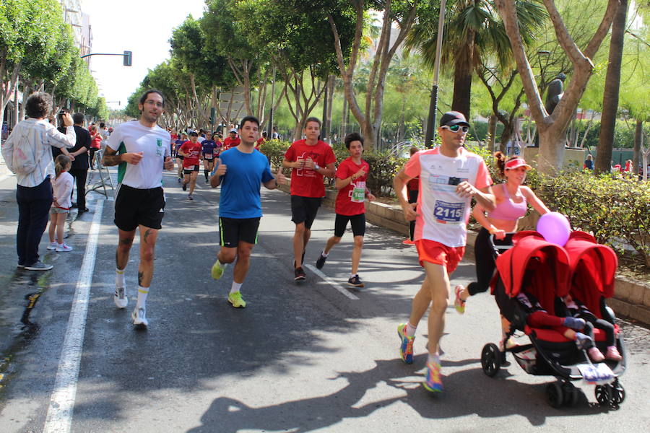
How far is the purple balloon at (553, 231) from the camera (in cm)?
438.7
